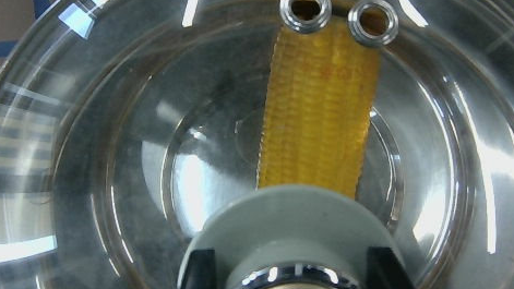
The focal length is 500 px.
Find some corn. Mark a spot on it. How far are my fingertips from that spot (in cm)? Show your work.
Where the fingertips would meet: at (290, 275), depth ≈ 16.0 cm
Corn: at (323, 75), depth ≈ 22.3 cm
Ahead = object depth - fingertip depth = 22.3 - 16.0 = 6.3 cm
Right of the fingertips ≈ 1.9 cm
Down from the fingertips ≈ -6.5 cm
Distance = √(ahead² + right² + down²) = √(6.3² + 1.9² + (-6.5)²) = 9.2 cm
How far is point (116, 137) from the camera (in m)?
0.24
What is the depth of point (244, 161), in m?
0.29
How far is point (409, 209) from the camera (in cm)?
27.9
